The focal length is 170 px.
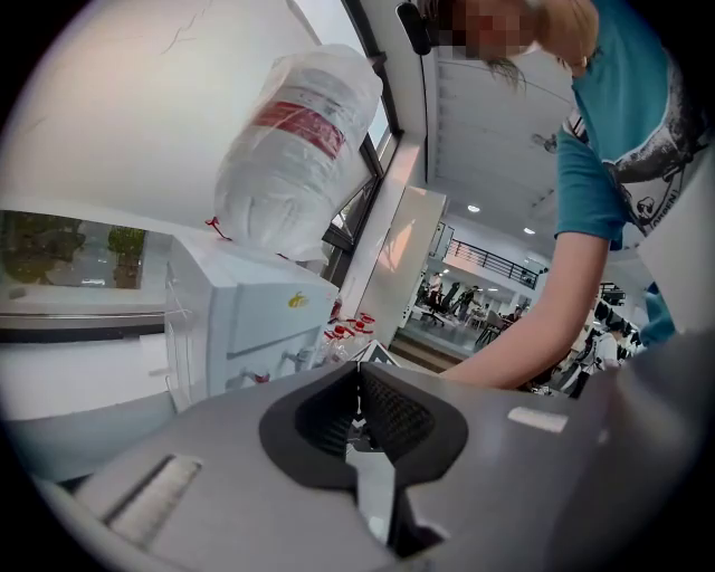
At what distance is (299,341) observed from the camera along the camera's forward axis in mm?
344

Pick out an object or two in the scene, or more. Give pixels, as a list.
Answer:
- big water bottle (297, 158)

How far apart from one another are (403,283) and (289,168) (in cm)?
140.3

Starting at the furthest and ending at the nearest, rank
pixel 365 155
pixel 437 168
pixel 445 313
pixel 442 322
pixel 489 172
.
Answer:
pixel 445 313
pixel 442 322
pixel 437 168
pixel 489 172
pixel 365 155

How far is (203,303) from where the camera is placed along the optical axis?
14.8cm

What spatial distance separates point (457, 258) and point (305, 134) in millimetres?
5995

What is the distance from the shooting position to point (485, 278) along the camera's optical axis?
4.703 m

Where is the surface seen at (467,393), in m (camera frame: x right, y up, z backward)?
(0.050, -0.051, -0.062)

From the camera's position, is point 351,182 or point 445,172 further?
point 445,172

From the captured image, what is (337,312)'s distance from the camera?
1.361 m

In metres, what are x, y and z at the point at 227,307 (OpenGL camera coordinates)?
(-0.149, -0.027, -0.161)

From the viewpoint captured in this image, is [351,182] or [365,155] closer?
[365,155]

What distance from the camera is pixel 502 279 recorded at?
4.516 meters

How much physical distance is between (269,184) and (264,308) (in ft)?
0.595

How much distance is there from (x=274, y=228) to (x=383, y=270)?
1378 millimetres

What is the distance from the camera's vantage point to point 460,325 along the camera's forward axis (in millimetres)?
3884

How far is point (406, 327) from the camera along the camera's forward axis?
2.597m

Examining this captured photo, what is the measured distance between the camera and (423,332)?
8.736 ft
